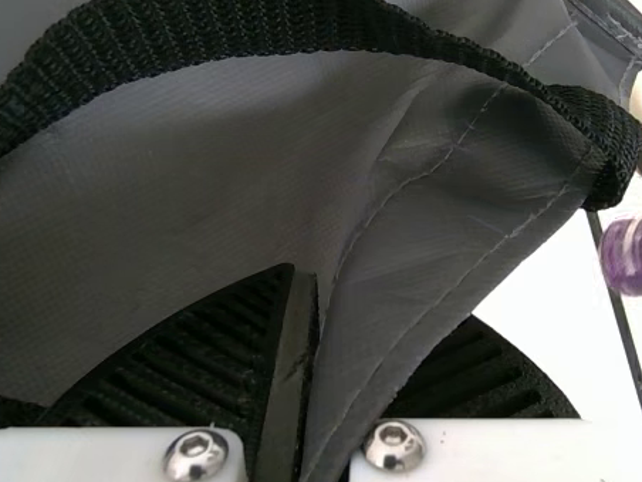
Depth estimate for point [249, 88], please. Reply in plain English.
0.215 metres from the camera.
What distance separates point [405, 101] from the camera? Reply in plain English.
I'd say 0.238 metres.
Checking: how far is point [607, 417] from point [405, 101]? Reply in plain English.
About 0.374 metres, straight-line.
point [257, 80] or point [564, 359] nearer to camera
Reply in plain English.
Point [257, 80], by the look of it.
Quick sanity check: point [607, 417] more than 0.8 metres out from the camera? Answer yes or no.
no
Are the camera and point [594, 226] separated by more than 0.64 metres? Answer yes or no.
no
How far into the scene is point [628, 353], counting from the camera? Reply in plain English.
About 0.487 metres from the camera.
